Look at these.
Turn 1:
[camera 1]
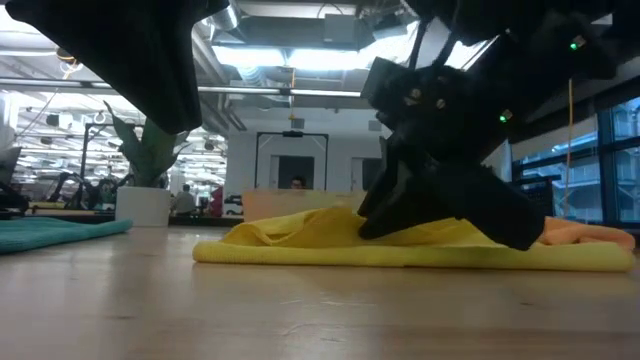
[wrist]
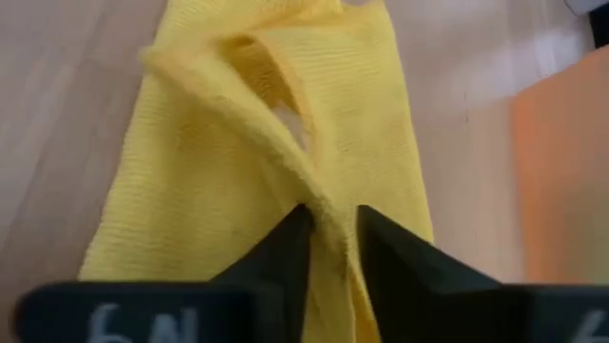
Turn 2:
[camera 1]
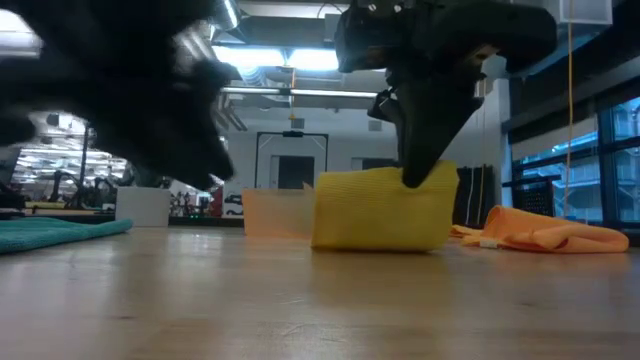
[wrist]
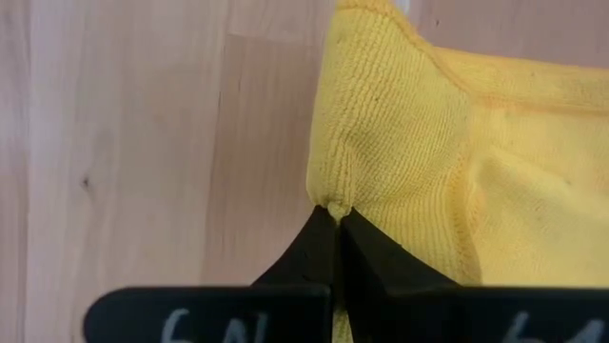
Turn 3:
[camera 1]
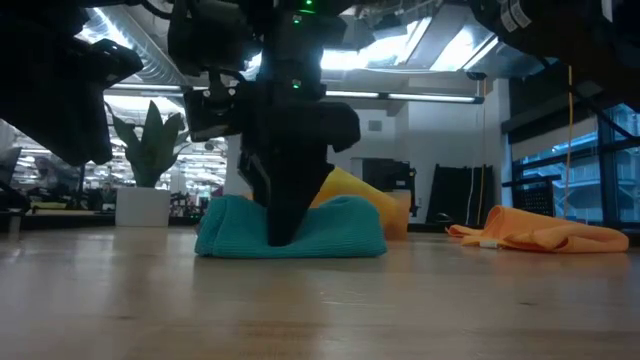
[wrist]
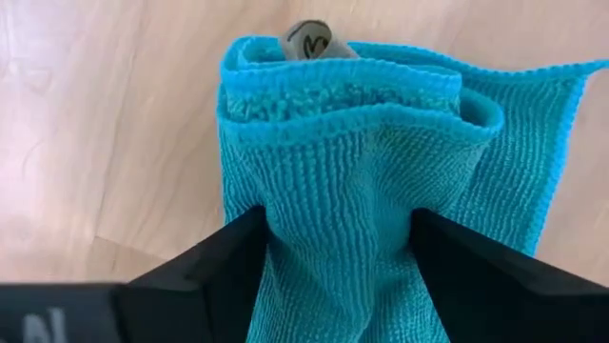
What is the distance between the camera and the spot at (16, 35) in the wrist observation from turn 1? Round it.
roughly 9 cm
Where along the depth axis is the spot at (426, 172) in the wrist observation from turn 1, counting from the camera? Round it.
roughly 18 cm
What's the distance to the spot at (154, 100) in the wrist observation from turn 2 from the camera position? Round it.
roughly 16 cm
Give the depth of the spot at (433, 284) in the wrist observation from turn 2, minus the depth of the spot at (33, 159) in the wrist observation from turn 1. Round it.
-3 cm
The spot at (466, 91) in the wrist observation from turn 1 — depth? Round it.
roughly 23 cm
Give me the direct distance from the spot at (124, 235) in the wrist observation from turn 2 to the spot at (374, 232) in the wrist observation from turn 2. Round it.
roughly 14 cm
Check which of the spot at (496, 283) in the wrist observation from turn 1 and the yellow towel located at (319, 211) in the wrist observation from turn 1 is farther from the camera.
the yellow towel located at (319, 211) in the wrist observation from turn 1
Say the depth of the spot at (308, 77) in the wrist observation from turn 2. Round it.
roughly 16 cm
